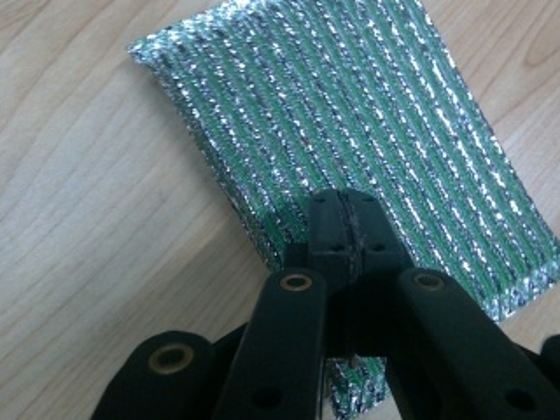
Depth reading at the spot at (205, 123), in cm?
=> 11.9 cm
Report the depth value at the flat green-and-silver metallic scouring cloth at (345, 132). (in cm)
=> 11.4 cm
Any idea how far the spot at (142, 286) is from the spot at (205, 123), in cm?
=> 5.3 cm
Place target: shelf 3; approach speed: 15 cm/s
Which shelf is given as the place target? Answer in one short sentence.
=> The place target is shelf 3.
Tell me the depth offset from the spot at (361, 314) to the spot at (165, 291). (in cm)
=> 3.7 cm
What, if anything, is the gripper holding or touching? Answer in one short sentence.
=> The gripper is pinching a shiny green-and-silver striped scouring pad.
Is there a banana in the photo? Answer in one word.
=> No
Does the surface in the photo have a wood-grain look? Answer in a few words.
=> Yes, it has wood grain.
